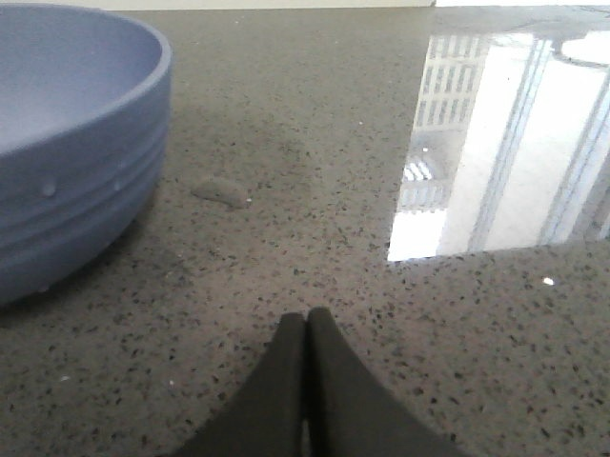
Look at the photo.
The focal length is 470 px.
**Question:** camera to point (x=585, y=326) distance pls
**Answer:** 167 millimeters.

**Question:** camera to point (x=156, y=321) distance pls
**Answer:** 160 millimeters.

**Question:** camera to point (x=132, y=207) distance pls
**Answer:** 157 millimeters.

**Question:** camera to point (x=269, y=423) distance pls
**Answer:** 69 millimeters.

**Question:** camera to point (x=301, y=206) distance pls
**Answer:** 218 millimeters.

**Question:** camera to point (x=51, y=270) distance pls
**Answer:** 137 millimeters.

